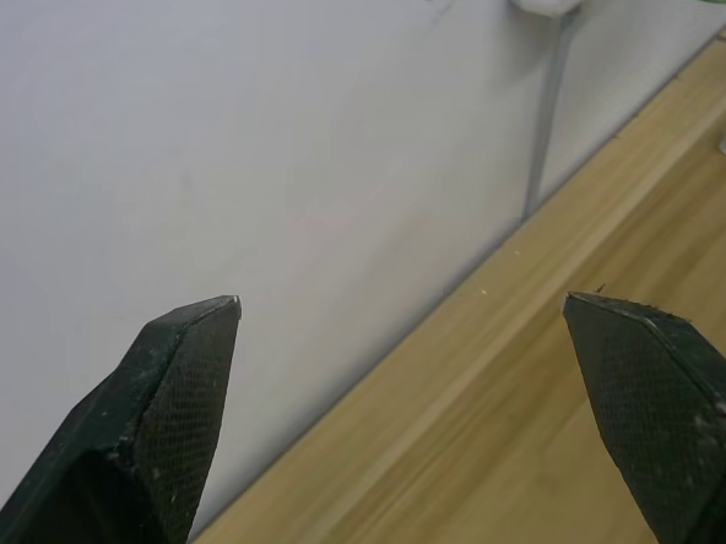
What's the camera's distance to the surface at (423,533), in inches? About 11 inches from the camera.
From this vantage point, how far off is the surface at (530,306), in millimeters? 334 millimeters or so.
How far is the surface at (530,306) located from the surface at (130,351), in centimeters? They're about 30 centimeters apart.
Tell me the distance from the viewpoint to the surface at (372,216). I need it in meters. Maybe 0.27 meters.
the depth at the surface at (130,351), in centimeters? The surface at (130,351) sits about 7 centimeters away.
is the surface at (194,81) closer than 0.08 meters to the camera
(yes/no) No
